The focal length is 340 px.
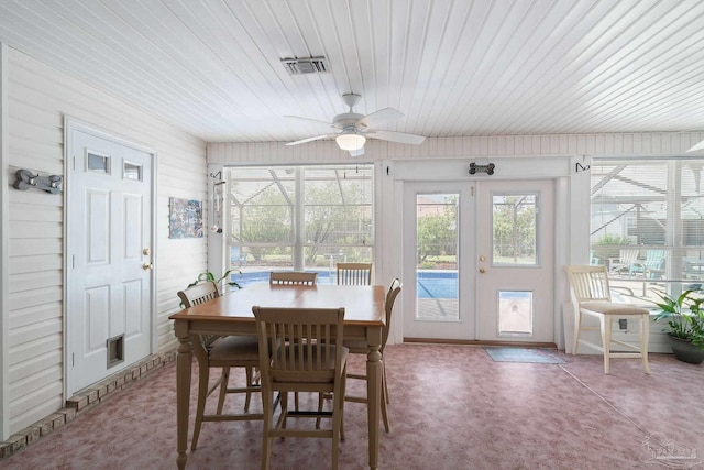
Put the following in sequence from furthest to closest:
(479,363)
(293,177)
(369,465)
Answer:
(293,177), (479,363), (369,465)

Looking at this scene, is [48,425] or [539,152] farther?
[539,152]

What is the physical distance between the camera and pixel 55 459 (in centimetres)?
207

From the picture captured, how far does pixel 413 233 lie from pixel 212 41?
296 centimetres

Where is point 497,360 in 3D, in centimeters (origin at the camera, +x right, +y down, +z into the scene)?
(157, 135, 365)

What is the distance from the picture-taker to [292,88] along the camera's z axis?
277 centimetres

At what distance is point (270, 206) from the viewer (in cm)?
448

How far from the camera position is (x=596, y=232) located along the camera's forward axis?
406 centimetres

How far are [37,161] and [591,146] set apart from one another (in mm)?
5282

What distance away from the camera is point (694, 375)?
3.29 m

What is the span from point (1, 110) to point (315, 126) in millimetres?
2446

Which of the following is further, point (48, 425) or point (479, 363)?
point (479, 363)

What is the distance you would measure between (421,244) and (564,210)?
5.61 ft

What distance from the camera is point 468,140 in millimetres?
4129

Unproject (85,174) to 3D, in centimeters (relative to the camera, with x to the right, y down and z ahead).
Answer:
(-214, -48, 272)

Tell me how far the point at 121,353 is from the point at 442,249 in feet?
11.7

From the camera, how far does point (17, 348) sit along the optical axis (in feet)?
7.24

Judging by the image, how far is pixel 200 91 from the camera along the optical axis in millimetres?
2840

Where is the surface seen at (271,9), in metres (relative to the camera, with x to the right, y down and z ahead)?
(-0.42, -1.18, 1.78)

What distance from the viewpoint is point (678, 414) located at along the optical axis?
258 cm

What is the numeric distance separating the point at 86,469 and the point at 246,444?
2.95 ft

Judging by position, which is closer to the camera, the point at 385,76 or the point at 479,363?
the point at 385,76

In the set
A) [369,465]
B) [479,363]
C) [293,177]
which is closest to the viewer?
[369,465]
